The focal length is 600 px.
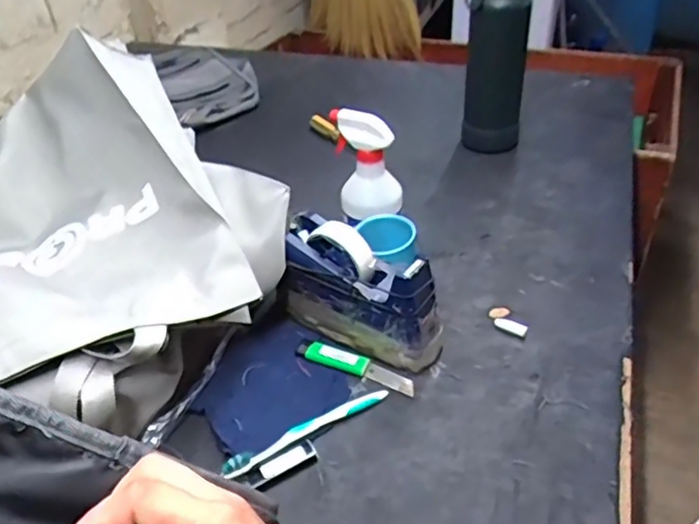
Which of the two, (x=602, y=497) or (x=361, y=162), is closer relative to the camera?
(x=602, y=497)

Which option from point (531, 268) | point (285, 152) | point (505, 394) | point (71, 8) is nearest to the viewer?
point (505, 394)

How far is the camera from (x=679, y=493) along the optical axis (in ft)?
4.325

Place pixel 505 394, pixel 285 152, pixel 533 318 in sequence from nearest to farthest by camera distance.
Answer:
pixel 505 394 → pixel 533 318 → pixel 285 152

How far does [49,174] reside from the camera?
2.265 ft

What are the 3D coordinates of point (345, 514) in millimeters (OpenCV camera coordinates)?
(-4, 218, 518)

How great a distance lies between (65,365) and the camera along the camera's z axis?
516mm

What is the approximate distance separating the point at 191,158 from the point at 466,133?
1.784 feet

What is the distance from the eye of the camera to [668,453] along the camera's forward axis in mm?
1421

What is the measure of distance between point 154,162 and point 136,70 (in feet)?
0.399

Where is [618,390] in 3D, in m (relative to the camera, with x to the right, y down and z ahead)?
(0.267, 0.128, 0.602)

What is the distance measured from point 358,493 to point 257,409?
5.37 inches

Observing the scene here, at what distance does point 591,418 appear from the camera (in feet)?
1.904

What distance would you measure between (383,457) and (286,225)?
0.858 ft

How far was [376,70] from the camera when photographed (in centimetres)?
127.7

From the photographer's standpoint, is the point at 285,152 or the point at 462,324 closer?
the point at 462,324

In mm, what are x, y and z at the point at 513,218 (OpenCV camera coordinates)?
(232, -61, 850)

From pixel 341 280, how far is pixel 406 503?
228mm

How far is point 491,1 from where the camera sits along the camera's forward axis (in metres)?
0.884

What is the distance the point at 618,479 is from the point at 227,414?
0.364 metres

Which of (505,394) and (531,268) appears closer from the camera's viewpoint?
(505,394)

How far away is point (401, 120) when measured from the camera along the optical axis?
51.44 inches

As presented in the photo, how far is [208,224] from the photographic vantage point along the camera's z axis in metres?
0.589
